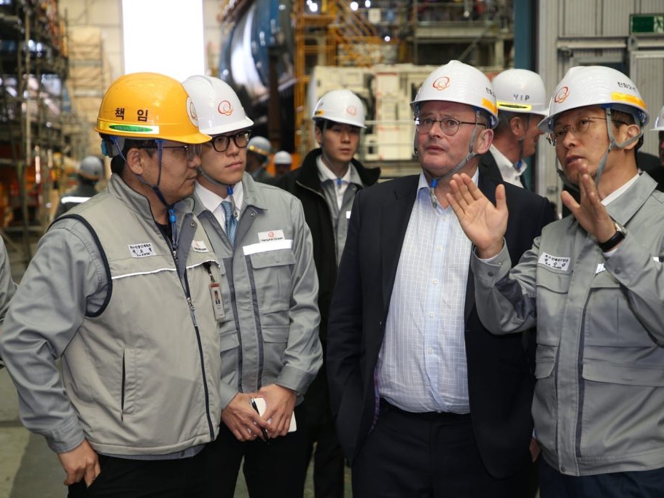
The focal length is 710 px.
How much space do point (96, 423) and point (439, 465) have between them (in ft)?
3.89

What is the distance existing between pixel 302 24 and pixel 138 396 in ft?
52.3

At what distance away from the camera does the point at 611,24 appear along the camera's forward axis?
691cm

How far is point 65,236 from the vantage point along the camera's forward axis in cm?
228

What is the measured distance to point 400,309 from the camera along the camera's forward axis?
2649 mm

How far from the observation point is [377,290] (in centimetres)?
269

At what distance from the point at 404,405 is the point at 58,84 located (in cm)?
2562

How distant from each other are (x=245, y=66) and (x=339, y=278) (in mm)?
20636

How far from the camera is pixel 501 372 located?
8.44ft

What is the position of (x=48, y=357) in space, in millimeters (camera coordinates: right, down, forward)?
(-889, 340, 2237)

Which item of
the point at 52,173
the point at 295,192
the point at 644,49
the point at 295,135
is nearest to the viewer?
the point at 295,192

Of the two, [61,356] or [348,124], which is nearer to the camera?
[61,356]

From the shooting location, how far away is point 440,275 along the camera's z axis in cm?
263

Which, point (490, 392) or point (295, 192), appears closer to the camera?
point (490, 392)

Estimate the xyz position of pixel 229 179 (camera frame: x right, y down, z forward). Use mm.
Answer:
(-446, -304, 3099)

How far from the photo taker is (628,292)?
6.60 ft

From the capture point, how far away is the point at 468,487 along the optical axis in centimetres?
257

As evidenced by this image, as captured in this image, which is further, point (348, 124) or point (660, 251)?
point (348, 124)

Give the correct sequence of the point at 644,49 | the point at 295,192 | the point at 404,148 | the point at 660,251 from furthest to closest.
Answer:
the point at 404,148, the point at 644,49, the point at 295,192, the point at 660,251

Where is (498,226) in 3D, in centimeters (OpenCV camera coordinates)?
(54, -7, 233)

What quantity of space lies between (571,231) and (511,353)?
0.51m

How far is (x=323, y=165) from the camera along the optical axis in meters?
4.54

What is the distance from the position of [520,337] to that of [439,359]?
0.35 meters
